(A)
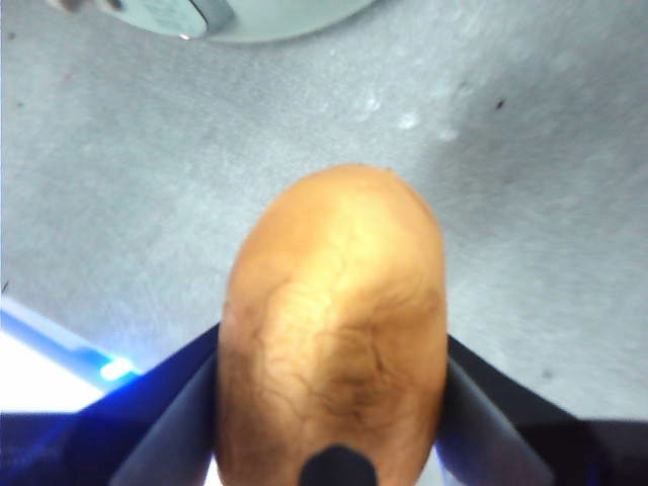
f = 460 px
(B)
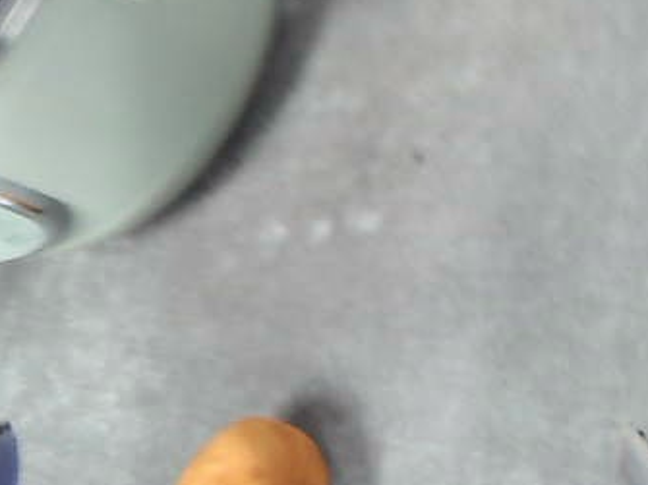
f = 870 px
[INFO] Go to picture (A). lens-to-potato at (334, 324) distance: 0.087 m
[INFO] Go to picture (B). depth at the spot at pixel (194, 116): 0.398 m
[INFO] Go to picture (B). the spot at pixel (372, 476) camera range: 0.350 m
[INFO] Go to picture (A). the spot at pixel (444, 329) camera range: 0.106 m
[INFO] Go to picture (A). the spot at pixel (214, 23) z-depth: 0.212 m
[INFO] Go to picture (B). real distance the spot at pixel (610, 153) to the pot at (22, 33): 0.226 m
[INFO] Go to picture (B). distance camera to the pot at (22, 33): 0.332 m
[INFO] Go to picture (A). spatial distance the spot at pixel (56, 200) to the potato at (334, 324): 0.275 m
